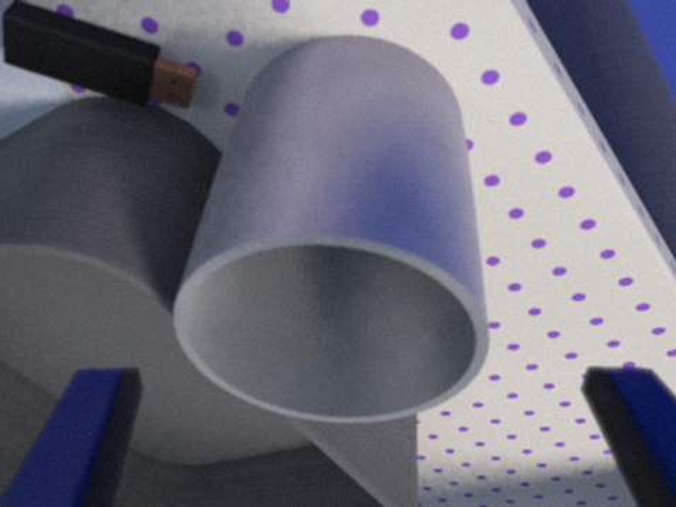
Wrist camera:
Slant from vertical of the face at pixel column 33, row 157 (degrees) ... 0
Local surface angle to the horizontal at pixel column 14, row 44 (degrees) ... 1
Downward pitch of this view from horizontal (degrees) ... 43
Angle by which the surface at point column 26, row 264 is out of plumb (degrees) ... 90
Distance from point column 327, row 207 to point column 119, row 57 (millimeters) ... 88
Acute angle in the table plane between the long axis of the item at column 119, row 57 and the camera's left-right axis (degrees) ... 19
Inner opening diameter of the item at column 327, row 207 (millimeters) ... 67
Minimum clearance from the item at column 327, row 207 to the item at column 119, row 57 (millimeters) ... 14
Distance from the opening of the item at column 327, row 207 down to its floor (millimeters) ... 76
